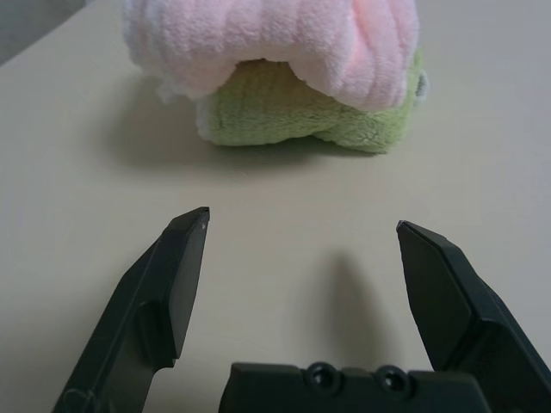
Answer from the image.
[request] Range to pixel 99,155 in centimetres? Tell me briefly.
[reply] 21.6 centimeters.
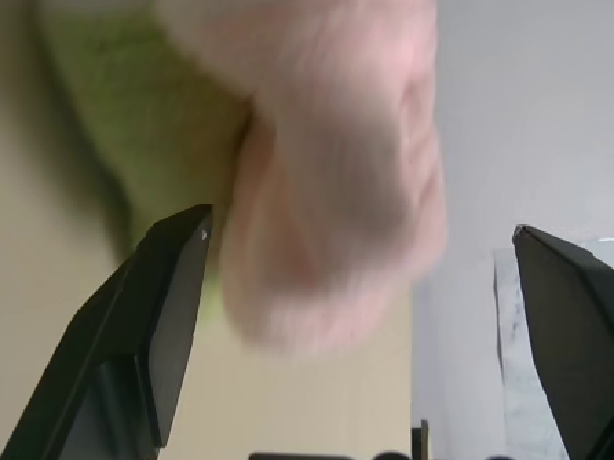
[request] Range to pixel 225,149 in centimetres? Tell me briefly.
[reply] 15.2 centimeters.
